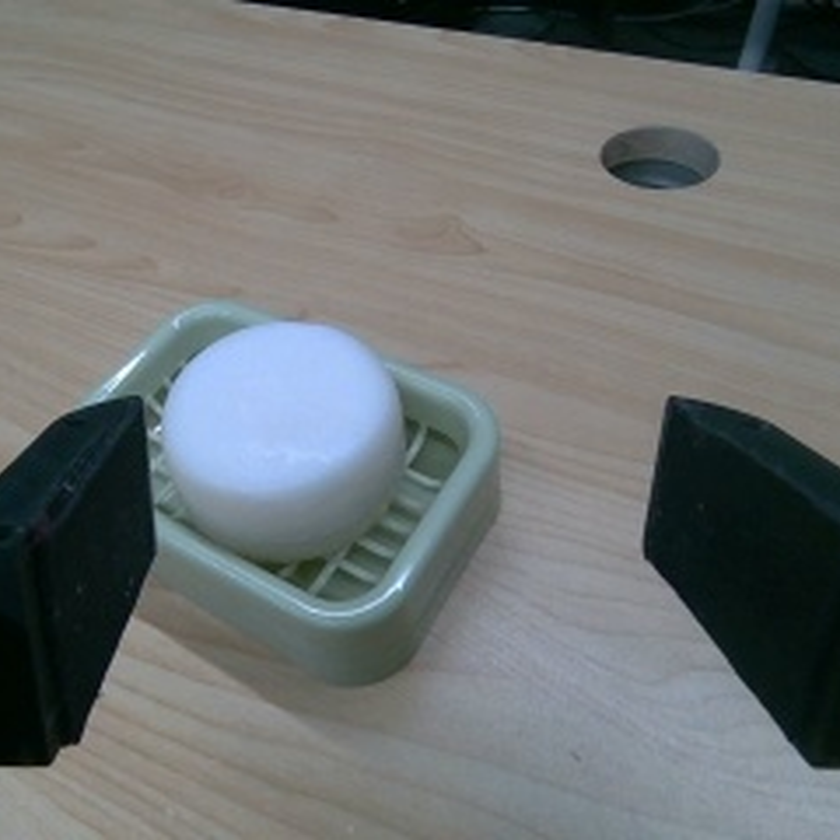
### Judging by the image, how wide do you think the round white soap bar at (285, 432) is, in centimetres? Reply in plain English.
The round white soap bar at (285, 432) has a width of 6.2 centimetres.

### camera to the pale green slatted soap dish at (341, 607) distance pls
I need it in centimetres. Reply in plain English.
Relative to the camera, the pale green slatted soap dish at (341, 607) sits at a depth of 18.3 centimetres.

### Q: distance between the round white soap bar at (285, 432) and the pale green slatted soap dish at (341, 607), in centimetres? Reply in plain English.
Straight-line distance, the round white soap bar at (285, 432) to the pale green slatted soap dish at (341, 607): 4.6 centimetres.

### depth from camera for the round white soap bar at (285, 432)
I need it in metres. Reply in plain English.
The z-distance from the camera to the round white soap bar at (285, 432) is 0.194 metres.

